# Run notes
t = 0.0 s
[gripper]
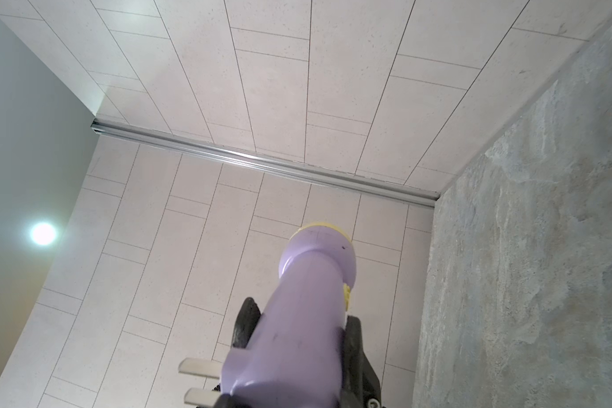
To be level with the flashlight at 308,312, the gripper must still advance 1.4 in.
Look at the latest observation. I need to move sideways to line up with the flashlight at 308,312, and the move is 0.4 in right.
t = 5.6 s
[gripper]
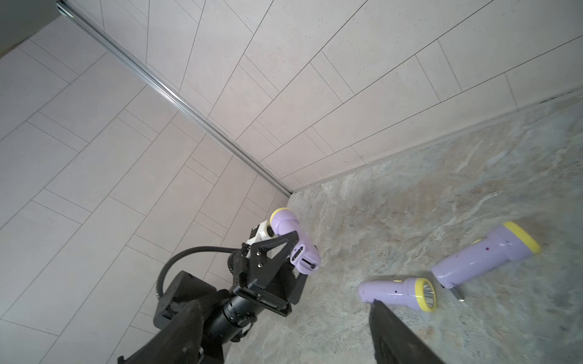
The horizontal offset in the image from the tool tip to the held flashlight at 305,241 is 1.2 in right.
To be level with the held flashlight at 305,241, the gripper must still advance 6.7 in.
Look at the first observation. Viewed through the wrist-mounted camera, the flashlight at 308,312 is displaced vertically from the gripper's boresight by 0.2 in up.
